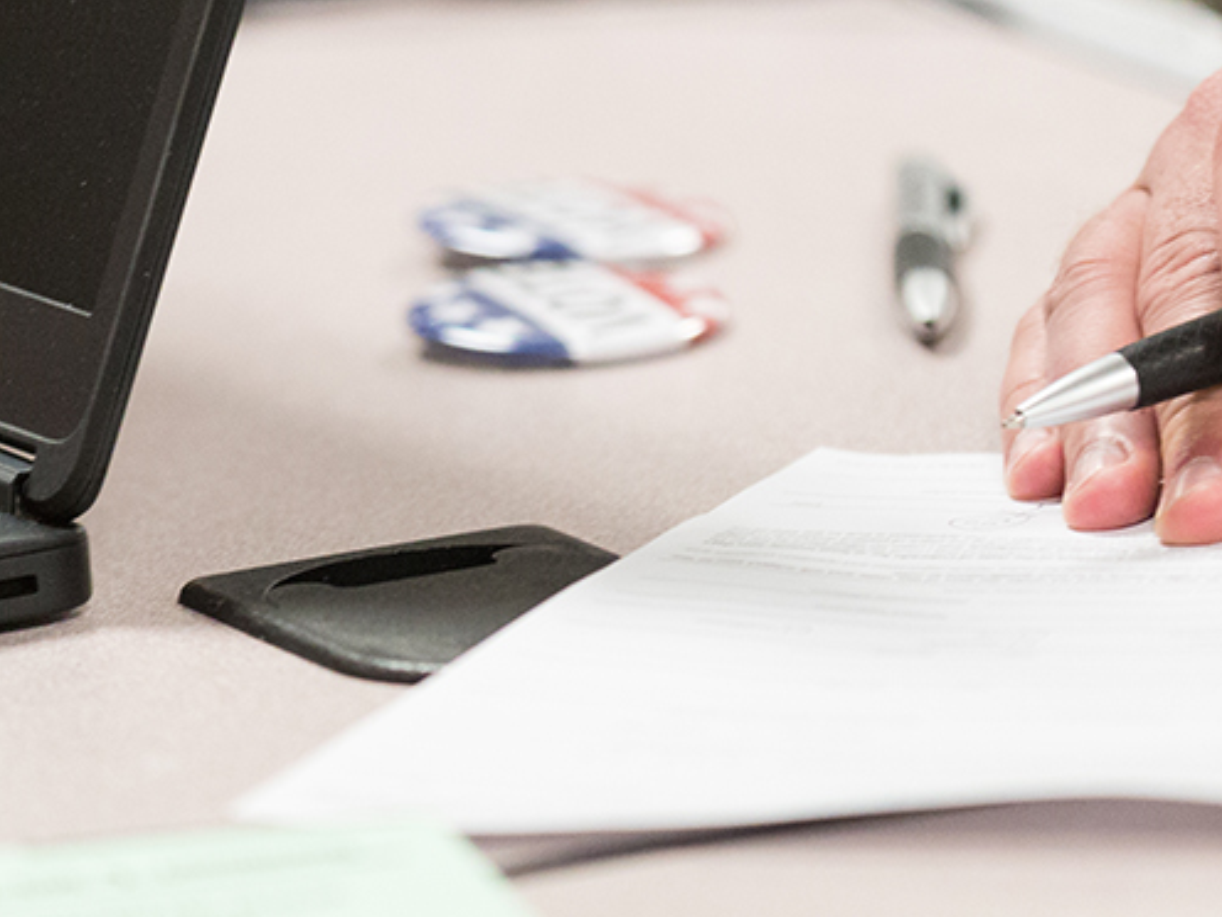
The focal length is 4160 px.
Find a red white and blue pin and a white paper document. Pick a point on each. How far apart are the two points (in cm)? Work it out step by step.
Red white and blue pin: pixel (565, 316), depth ≈ 95.4 cm
White paper document: pixel (1028, 664), depth ≈ 69.4 cm
Gap in the image plane ≈ 10.4 cm
Depth gap = 95.4 − 69.4 = 26.0 cm
Straight-line distance = √(gap in the image plane² + depth gap²) = √(10.4² + 26.0²) = 28.0 cm
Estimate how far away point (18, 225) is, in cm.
77.9
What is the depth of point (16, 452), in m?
0.77
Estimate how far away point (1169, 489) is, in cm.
77.4
